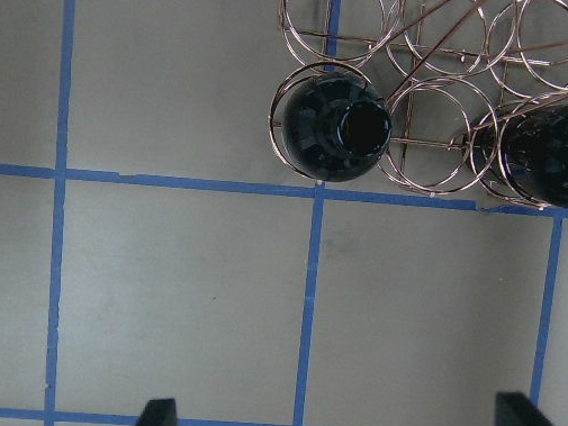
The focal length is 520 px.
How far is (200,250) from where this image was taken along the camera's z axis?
0.503 meters

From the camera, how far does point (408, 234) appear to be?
50.5 cm

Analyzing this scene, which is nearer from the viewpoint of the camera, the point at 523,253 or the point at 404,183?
the point at 404,183

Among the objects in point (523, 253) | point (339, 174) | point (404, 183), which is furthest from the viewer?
point (523, 253)

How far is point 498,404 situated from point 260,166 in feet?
1.233

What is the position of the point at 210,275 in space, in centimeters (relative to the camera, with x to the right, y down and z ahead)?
(-7.1, 6.1, 50.6)

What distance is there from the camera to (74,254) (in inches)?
19.76

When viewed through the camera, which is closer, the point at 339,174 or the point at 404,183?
the point at 339,174

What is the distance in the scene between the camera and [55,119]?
489 mm

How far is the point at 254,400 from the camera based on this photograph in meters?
0.519

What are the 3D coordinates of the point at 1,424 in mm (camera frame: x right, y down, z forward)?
(-278, 208, 517)

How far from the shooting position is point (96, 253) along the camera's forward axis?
1.648 feet

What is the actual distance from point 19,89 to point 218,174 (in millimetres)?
198

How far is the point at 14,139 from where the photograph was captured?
1.608 feet

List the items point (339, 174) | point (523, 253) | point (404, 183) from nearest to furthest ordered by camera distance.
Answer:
point (339, 174)
point (404, 183)
point (523, 253)

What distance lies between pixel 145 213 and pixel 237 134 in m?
0.116

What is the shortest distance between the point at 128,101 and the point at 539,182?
35.8 centimetres

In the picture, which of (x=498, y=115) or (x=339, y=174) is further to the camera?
(x=498, y=115)

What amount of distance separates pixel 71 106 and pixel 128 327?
21.7 cm

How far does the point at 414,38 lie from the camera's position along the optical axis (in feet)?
1.604

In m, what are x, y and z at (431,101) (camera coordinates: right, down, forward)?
(0.141, -0.106, 0.492)

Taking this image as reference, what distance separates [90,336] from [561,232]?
47.4cm

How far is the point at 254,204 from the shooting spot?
1.640ft
